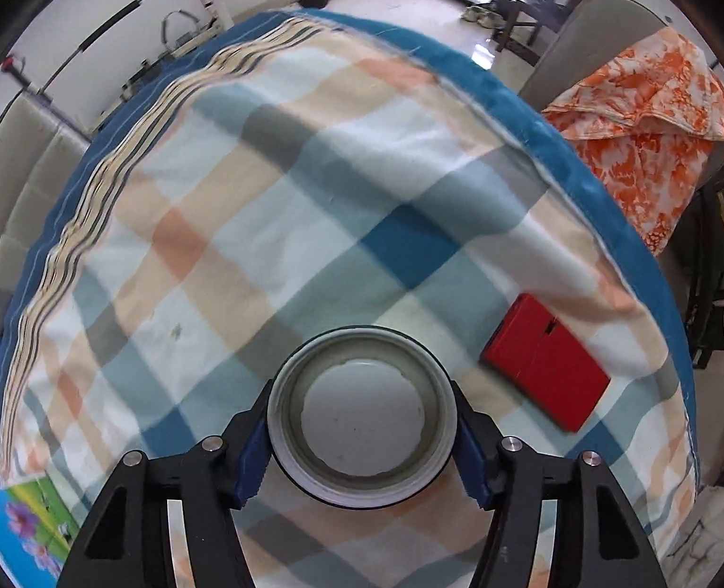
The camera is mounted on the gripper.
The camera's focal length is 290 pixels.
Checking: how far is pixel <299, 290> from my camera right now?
12.6 cm
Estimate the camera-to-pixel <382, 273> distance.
12.3 cm
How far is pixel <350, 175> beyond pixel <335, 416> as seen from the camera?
3.2 cm
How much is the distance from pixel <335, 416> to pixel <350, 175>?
9.7 cm
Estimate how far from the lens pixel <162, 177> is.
12.5 cm
